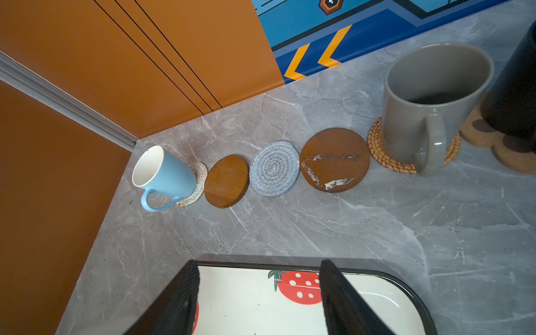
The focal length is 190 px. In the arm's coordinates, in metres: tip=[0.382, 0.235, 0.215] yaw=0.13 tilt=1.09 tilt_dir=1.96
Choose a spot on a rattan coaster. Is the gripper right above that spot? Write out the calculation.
Rattan coaster: at (402, 168)
Spot straight below the gripper: (329, 280)
Error right in the picture: about 0.125 m
Error up in the picture: about 0.124 m
Picture right, in the arm's axes = (cos(yaw), sin(yaw)) = (cos(0.13), sin(0.13)) = (0.992, 0.130)
Picture up, in the arm's axes = (-sin(yaw), cos(yaw)) = (-0.130, 0.992)
Move = error right * picture right + error up * picture up = 0.125 * (0.992, 0.130) + 0.124 * (-0.130, 0.992) = (0.108, 0.139) m
New position = tip + move = (0.382, 0.235) + (0.108, 0.139) = (0.490, 0.374) m
Length of the move = sqrt(0.108^2 + 0.139^2) = 0.176 m
Lined up (within 0.02 m)? 0.176 >= 0.02, so no
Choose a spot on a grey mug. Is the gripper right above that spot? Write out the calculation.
Grey mug: at (438, 79)
Spot straight below the gripper: (329, 280)
Error right in the picture: about 0.170 m
Error up in the picture: about 0.177 m
Picture right, in the arm's axes = (cos(yaw), sin(yaw)) = (cos(0.13), sin(0.13)) = (0.992, 0.130)
Picture up, in the arm's axes = (-sin(yaw), cos(yaw)) = (-0.130, 0.992)
Move = error right * picture right + error up * picture up = 0.170 * (0.992, 0.130) + 0.177 * (-0.130, 0.992) = (0.146, 0.198) m
New position = tip + move = (0.382, 0.235) + (0.146, 0.198) = (0.528, 0.433) m
Length of the move = sqrt(0.146^2 + 0.198^2) = 0.246 m
Lined up (within 0.02 m)? 0.246 >= 0.02, so no
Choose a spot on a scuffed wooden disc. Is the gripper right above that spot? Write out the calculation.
Scuffed wooden disc: at (335, 155)
Spot straight below the gripper: (329, 280)
Error right in the picture: about 0.045 m
Error up in the picture: about 0.165 m
Picture right, in the arm's axes = (cos(yaw), sin(yaw)) = (cos(0.13), sin(0.13)) = (0.992, 0.130)
Picture up, in the arm's axes = (-sin(yaw), cos(yaw)) = (-0.130, 0.992)
Move = error right * picture right + error up * picture up = 0.045 * (0.992, 0.130) + 0.165 * (-0.130, 0.992) = (0.023, 0.170) m
New position = tip + move = (0.382, 0.235) + (0.023, 0.170) = (0.405, 0.405) m
Length of the move = sqrt(0.023^2 + 0.170^2) = 0.172 m
Lined up (within 0.02 m)? 0.172 >= 0.02, so no
